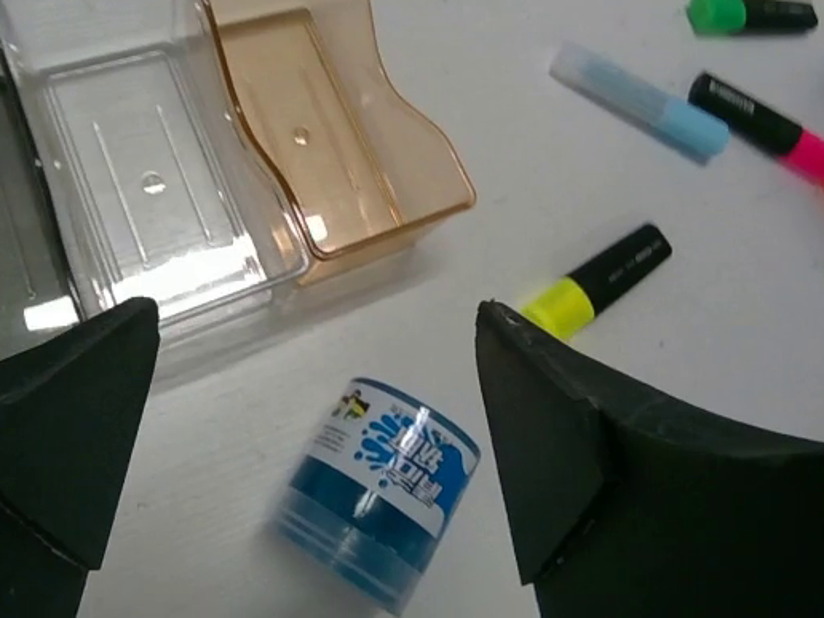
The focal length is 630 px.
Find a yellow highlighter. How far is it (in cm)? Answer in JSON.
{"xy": [609, 275], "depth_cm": 33.8}
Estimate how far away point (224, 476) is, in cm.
27.9
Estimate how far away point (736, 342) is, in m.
0.364
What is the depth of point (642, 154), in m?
0.389
